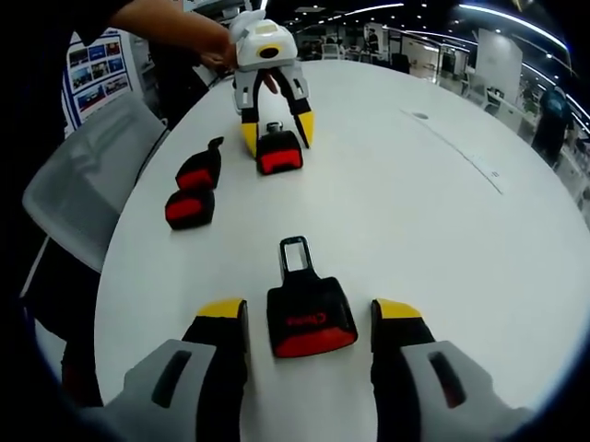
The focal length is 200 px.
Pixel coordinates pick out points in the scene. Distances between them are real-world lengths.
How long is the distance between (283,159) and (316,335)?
0.187 m

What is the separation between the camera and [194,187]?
0.202 metres

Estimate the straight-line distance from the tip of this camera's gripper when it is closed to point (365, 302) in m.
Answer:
0.045

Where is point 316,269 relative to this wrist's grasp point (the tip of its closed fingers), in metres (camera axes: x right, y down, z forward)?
(0.009, -0.020, 0.029)

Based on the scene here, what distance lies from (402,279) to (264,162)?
0.189m

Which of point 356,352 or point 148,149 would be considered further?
point 148,149

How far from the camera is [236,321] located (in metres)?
0.079

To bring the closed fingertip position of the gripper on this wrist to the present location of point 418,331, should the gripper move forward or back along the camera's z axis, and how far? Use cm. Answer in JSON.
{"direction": "back", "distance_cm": 6.1}

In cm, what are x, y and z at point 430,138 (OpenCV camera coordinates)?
(24.9, -15.2, 29.4)

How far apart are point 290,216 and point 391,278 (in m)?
0.110

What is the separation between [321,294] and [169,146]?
48.0 centimetres

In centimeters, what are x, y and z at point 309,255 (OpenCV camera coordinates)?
(0.7, 3.2, 16.1)

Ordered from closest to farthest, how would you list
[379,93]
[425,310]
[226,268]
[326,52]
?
[425,310], [226,268], [379,93], [326,52]

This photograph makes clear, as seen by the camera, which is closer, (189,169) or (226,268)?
(226,268)

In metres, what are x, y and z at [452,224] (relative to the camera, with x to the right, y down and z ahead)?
(0.165, 0.008, 0.167)

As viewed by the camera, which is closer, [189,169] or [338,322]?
[338,322]

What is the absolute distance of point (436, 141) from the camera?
28.8 cm

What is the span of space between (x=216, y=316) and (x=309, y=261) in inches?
3.54

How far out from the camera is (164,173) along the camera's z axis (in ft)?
0.950

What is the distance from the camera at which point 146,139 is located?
350 millimetres

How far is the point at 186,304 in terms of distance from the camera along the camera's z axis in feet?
0.452

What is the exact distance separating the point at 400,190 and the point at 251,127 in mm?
203

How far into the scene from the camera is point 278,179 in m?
0.234

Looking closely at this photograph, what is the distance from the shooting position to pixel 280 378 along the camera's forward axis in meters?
0.099

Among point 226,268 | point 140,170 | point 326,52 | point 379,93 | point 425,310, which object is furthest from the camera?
point 326,52

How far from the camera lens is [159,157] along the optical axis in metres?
0.345

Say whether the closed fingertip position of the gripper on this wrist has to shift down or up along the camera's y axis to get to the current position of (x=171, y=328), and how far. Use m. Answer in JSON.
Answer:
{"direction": "down", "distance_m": 0.035}
